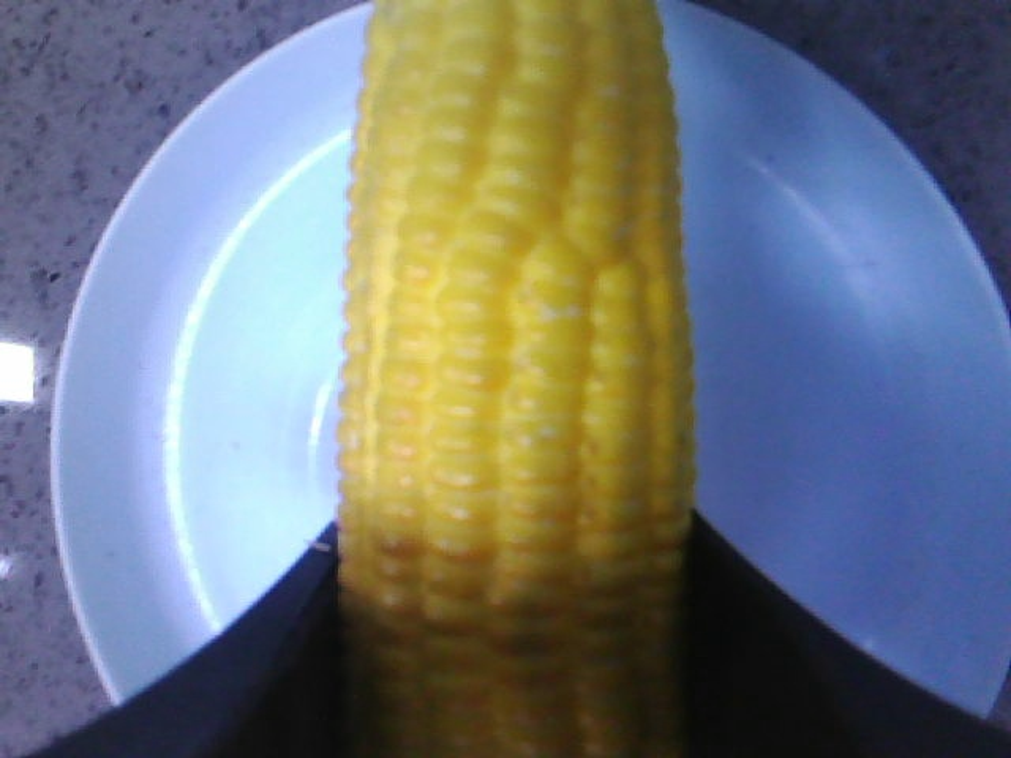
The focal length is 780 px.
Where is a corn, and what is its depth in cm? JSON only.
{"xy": [514, 435], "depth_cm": 8.9}
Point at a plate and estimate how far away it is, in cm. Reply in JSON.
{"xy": [855, 343], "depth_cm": 14.9}
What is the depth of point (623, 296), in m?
0.09
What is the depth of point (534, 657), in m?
0.09
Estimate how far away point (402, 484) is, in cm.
9.1
